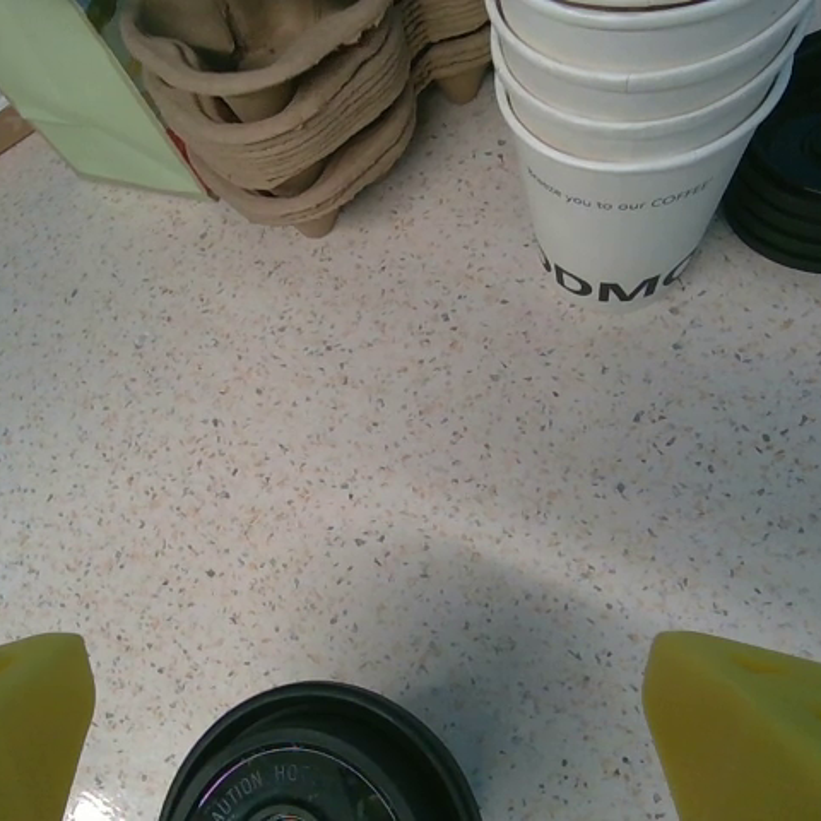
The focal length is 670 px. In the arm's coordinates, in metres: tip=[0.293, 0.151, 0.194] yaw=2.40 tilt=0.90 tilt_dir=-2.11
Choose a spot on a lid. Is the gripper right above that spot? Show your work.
Lid: at (317, 751)
Going straight down, the gripper lands at: (486, 695)
Offset right in the picture ≈ -0.034 m
Offset up in the picture ≈ -0.015 m
Picture right, in the arm's axes = (cos(yaw), sin(yaw)) = (cos(2.40), sin(2.40)) = (-0.737, 0.675)
Picture up, in the arm's axes = (-sin(yaw), cos(yaw)) = (-0.675, -0.737)
Move = offset right × picture right + offset up × picture up = -0.034 × (-0.737, 0.675) + (-0.015) × (-0.675, -0.737) = (0.035, -0.012) m
New position = tip + move = (0.293, 0.151) + (0.035, -0.012) = (0.328, 0.139) m
Length of the move = √(0.035² + (-0.012)²) = 0.037 m
Lined up (within 0.02 m)? 0.037 ≥ 0.02, so no
